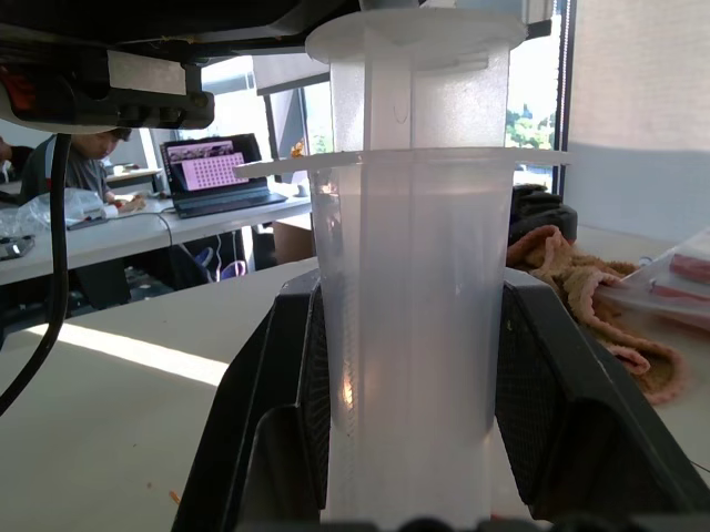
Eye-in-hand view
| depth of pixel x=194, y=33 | 79 mm. |
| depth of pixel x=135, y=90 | 97 mm. |
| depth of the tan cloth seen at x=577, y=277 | 397 mm. |
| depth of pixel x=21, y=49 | 85 mm. |
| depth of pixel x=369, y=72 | 73 mm. |
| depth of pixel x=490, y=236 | 75 mm. |
